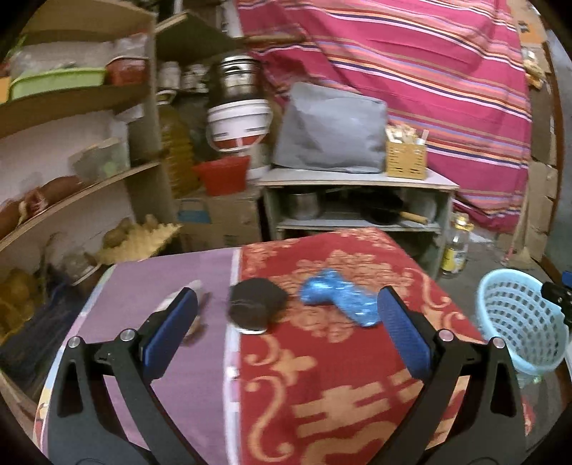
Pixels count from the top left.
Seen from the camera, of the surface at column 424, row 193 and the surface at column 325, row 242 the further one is the surface at column 424, row 193.
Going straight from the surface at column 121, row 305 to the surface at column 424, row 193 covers 103.7 cm.
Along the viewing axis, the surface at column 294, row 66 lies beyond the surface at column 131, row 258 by 31.4 cm.
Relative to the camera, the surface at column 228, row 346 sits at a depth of 26.2 cm.
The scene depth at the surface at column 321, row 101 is 75.0 cm.
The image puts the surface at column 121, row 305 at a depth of 32.8 cm.
